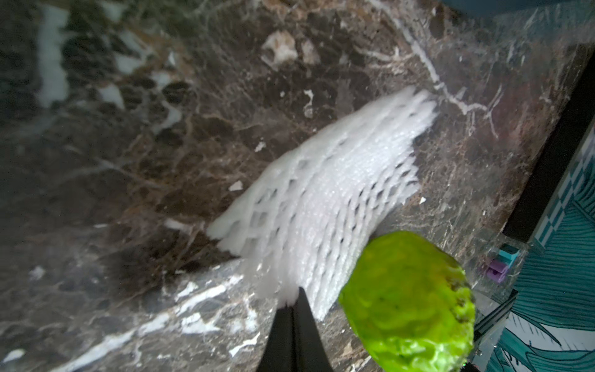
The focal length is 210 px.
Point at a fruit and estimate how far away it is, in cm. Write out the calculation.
Position in the image: (406, 297)
Edge pixels: (352, 327), (467, 284)
Size in pixels = √((467 − 352)² + (327 − 284)²) = 123 px
True size ≈ 6.2 cm
Depth = focal length × true size ÷ size in pixels = 210 × 6.2 ÷ 123 = 10.6 cm
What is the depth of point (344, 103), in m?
0.11
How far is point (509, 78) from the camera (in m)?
0.20
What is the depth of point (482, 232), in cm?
27.2
